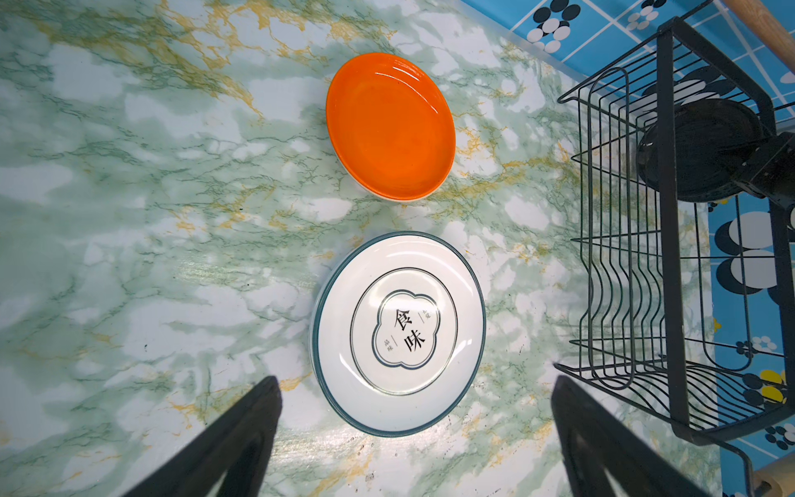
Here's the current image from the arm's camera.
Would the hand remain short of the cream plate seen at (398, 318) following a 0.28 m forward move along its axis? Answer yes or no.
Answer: No
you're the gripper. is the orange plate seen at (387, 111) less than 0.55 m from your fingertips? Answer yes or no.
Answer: Yes
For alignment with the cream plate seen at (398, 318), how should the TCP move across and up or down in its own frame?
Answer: 1.2 cm to the left / 11.2 cm down
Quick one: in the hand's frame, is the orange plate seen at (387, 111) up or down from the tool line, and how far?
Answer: 6.1 cm up
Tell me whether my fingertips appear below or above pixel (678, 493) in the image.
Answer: Above
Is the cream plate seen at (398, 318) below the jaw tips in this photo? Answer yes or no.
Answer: No
